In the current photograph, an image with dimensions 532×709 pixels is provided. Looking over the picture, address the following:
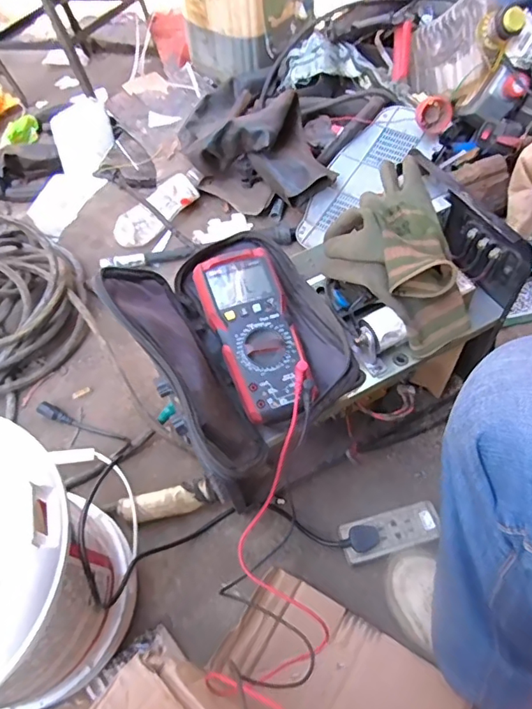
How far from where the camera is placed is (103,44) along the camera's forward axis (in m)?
1.852

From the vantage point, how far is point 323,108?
3.546ft

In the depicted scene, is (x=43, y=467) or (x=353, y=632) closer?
(x=43, y=467)

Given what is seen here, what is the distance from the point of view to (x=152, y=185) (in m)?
1.095

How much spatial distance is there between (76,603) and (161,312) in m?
0.302

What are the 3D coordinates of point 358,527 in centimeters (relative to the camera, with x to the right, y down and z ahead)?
(12.0, 22.6, 65.7)

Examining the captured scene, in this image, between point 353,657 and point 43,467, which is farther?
point 353,657

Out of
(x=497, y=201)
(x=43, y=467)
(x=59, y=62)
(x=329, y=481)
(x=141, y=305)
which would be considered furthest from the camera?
(x=59, y=62)

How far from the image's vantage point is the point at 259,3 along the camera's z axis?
1.095 meters

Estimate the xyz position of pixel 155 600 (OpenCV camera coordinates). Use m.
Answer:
(-0.144, 0.321, 0.653)

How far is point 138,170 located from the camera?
111.6cm

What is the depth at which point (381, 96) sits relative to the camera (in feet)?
3.361

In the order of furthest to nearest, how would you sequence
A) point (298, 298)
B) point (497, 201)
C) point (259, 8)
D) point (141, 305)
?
point (259, 8) > point (497, 201) > point (298, 298) > point (141, 305)

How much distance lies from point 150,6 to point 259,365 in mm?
1583

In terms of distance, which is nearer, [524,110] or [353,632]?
[353,632]

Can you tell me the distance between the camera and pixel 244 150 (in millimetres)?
976

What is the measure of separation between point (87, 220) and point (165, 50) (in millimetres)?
905

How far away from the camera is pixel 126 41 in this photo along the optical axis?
1.845 m

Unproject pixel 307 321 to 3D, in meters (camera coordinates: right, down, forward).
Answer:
(0.046, -0.036, 0.570)

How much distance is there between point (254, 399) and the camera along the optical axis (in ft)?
1.677

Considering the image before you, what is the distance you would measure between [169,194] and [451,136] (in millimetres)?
577

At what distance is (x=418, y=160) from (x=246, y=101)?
627mm

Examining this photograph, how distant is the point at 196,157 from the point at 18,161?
62.4 centimetres
